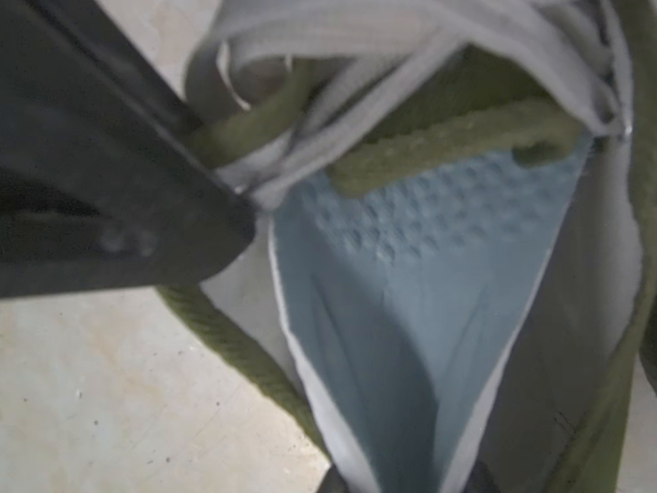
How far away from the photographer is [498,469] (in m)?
0.132

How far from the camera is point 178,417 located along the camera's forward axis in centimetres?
20.8

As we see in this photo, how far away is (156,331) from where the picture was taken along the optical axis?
20.5 cm

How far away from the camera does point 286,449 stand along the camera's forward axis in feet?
0.642

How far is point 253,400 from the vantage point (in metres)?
0.197

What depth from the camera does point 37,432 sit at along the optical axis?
22.8cm

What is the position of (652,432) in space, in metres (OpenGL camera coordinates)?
(0.123, -0.066, -0.153)

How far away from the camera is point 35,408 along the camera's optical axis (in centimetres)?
22.6

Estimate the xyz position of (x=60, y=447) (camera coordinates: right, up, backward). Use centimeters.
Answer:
(-11.5, -8.1, -22.5)

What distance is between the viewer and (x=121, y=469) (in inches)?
8.60

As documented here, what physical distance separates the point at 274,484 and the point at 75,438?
3.60 inches

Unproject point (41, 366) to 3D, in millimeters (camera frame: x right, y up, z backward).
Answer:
(-122, -47, -223)

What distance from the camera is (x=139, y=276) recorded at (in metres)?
0.069
